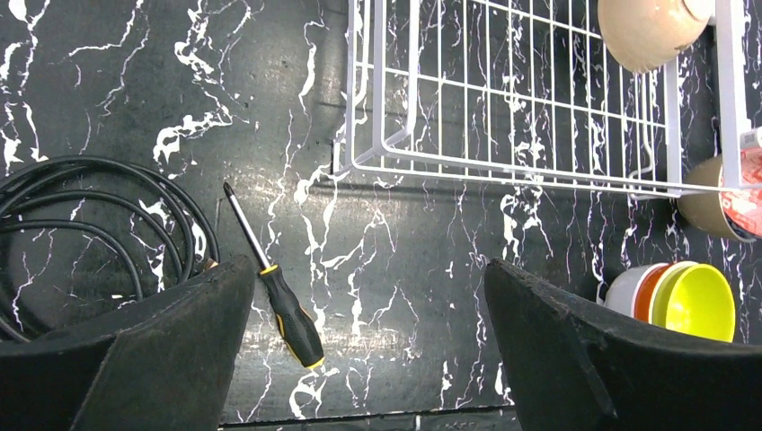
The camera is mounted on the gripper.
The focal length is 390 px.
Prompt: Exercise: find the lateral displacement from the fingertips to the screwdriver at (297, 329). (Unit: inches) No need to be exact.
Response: Left 2 in.

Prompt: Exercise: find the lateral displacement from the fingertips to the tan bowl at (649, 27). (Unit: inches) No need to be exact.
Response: Right 11 in.

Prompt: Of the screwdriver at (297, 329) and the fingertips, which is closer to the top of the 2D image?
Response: The fingertips.

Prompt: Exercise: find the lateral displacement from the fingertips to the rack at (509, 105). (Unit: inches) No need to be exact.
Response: Right 6 in.

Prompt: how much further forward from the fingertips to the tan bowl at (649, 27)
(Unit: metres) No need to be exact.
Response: 0.31 m.

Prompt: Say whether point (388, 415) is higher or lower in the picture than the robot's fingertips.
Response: Lower.

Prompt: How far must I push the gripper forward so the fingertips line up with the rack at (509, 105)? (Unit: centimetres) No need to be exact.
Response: 28 cm.

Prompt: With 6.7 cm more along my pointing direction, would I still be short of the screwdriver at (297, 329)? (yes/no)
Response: No.

